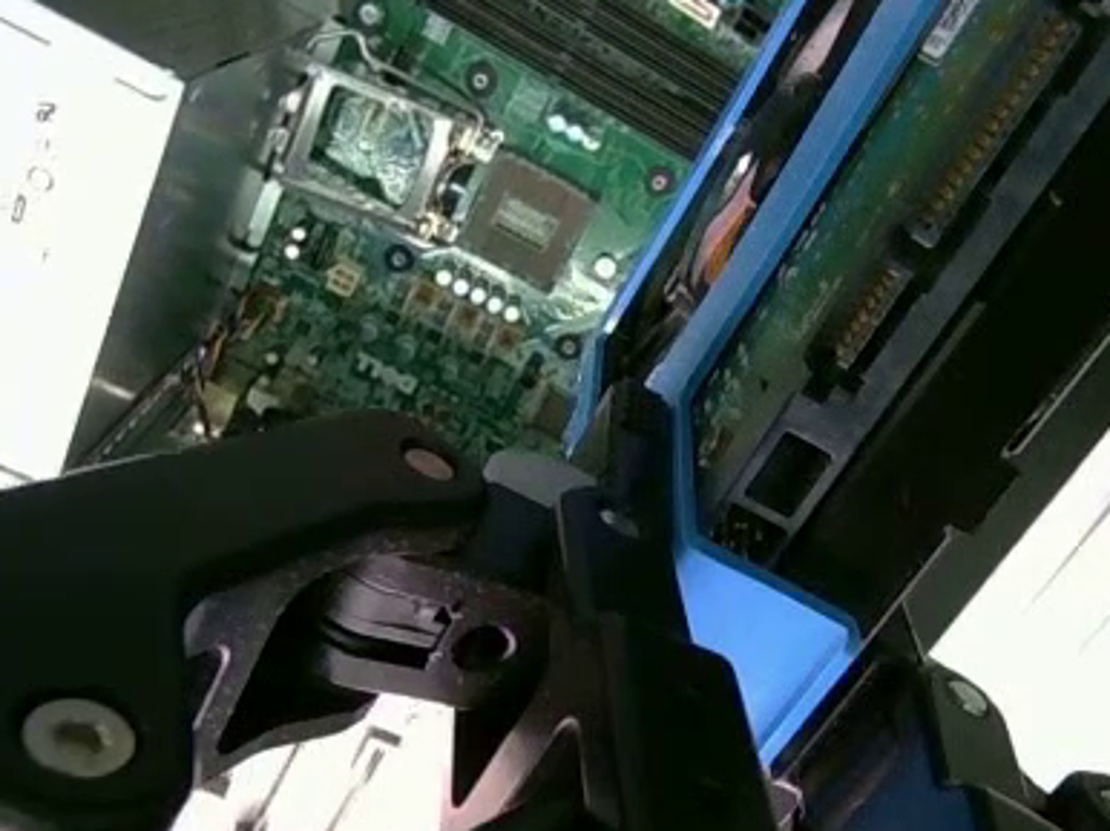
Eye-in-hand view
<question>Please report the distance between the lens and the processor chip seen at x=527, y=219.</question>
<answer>43.3 cm.</answer>
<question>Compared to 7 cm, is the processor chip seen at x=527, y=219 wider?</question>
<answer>No.</answer>
